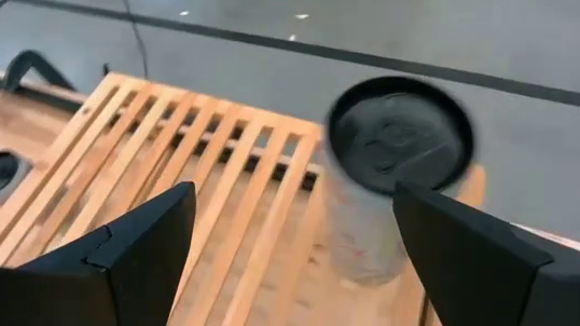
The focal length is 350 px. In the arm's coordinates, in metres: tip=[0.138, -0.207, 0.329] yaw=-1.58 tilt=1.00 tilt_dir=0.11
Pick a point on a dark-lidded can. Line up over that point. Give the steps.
Dark-lidded can: at (395, 137)
Going straight down, the gripper lands at: (328, 307)
Error right in the picture: about 0.036 m
Error up in the picture: about 0.028 m
Picture right, in the arm's axes = (cos(yaw), sin(yaw)) = (cos(-1.58), sin(-1.58)) = (-0.009, -1.000)
Picture up, in the arm's axes = (-sin(yaw), cos(yaw)) = (1.000, -0.009)
Move = error right * picture right + error up * picture up = 0.036 * (-0.009, -1.000) + 0.028 * (1.000, -0.009) = (0.028, -0.036) m
Target = tip + move = (0.138, -0.207) + (0.028, -0.036) = (0.166, -0.243) m
Distance to move = sqrt(0.028^2 + (-0.036)^2) = 0.046 m
Already lined up (within 0.02 m)? 0.046 >= 0.02, so no
